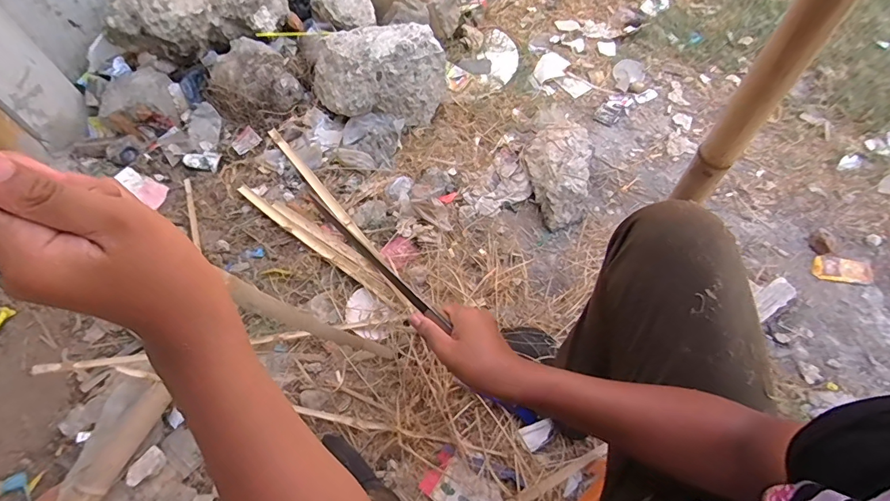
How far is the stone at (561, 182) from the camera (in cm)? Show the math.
Edge pixels: (556, 124), (556, 230)
True span ≈ 27.4 cm
Span in pixels = 230 - 124 = 106 px
Focal length ≈ 430 px
Distance from the camera = focal length × true span / span in pixels = 430 × 27.4 / 106 = 111.2 cm
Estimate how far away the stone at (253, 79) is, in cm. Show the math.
Edge pixels: (220, 55), (295, 105)
True span ≈ 25.6 cm
Span in pixels = √((295 - 220)² + (105 - 55)²) = 90 px
Distance from the camera = focal length × true span / span in pixels = 430 × 25.6 / 90 = 122.3 cm
